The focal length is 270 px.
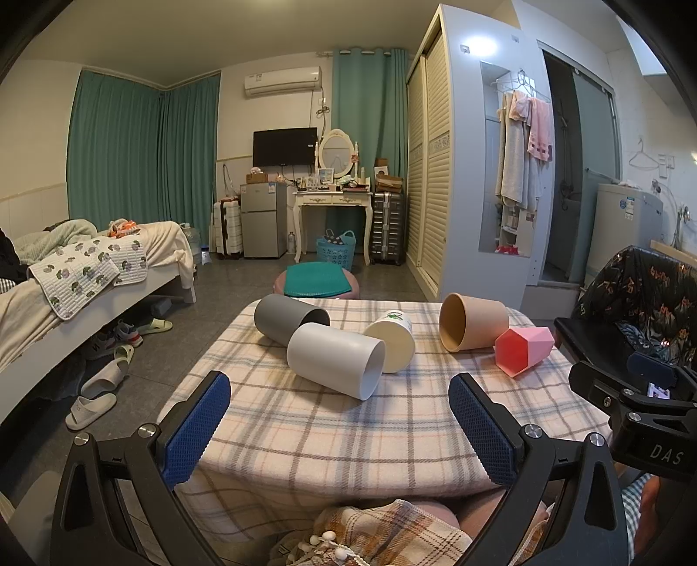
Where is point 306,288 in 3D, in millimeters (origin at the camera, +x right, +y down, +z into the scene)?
(-86, -29, 728)

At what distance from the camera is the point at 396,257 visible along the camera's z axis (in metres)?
2.56

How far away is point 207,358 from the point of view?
0.35 metres

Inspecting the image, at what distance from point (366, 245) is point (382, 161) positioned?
0.96m

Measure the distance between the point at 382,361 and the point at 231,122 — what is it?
11.088ft

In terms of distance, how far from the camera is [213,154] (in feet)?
8.87

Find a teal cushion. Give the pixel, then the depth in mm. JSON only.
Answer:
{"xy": [317, 282], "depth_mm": 771}

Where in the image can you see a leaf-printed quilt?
(83, 270)

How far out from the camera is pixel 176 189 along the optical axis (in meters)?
2.90

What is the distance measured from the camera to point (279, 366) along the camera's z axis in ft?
1.14

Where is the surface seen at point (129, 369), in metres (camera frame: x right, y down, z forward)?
(-1.029, 0.348, 0.988)

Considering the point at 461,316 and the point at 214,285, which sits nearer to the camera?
the point at 461,316

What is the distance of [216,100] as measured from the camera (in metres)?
2.41

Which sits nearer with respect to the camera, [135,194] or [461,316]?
[461,316]

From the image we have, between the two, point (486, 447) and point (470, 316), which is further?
point (470, 316)

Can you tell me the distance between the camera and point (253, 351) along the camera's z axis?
37.7 cm

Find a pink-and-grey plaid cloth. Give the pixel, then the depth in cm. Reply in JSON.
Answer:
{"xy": [349, 427], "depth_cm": 25.3}

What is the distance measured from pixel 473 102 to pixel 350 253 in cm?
149.2

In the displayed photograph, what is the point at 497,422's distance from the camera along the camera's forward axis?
0.07 meters

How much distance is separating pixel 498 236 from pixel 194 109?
3.67 m
